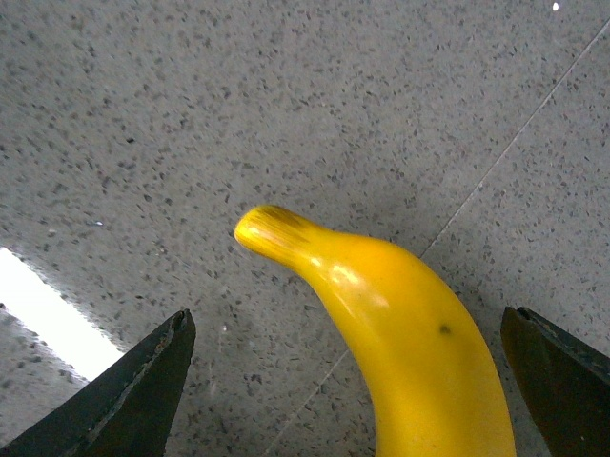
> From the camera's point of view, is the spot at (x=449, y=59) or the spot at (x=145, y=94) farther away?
The spot at (x=449, y=59)
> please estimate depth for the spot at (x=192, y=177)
14.1 centimetres
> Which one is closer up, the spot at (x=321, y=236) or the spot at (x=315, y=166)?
The spot at (x=321, y=236)
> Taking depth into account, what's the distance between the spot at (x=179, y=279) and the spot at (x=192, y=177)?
3.8 centimetres
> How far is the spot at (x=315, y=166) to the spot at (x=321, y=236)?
3.9 centimetres
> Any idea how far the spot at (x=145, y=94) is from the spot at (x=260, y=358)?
10.8 centimetres
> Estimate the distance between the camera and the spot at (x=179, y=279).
13.3 centimetres
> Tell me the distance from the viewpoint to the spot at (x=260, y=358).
13.2 centimetres
